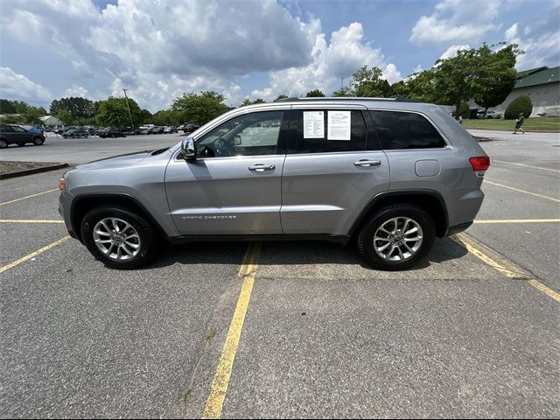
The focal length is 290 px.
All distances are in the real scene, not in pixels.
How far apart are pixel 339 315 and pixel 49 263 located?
11.4 ft

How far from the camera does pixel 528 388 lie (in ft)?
6.15

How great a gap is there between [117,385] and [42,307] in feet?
4.76

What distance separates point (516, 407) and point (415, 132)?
238 centimetres

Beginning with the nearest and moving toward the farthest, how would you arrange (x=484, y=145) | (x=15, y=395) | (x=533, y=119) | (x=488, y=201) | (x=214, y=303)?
(x=15, y=395), (x=214, y=303), (x=488, y=201), (x=484, y=145), (x=533, y=119)

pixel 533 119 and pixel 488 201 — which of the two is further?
pixel 533 119

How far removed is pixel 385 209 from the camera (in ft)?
10.2

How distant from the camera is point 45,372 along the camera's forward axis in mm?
2062

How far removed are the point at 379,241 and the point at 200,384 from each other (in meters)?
2.21

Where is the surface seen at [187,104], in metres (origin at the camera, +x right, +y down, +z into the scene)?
(-13.94, -15.92, 44.50)

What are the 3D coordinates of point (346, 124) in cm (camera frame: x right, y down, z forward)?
(69, -88, 303)

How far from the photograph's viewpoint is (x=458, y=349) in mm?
2197

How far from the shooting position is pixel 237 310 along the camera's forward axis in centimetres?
267

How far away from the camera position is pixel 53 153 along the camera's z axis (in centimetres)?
1794

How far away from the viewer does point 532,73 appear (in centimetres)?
6222

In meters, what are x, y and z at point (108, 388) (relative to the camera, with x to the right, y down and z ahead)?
(-1.12, 1.16, 1.93)

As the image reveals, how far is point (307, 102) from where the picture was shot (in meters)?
3.13

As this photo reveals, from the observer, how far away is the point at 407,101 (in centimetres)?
322

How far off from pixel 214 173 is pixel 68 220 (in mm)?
1786

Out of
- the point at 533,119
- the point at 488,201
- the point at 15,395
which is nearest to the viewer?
the point at 15,395

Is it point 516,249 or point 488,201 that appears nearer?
point 516,249

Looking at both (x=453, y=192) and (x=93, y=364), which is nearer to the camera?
(x=93, y=364)

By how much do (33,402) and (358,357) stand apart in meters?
2.13
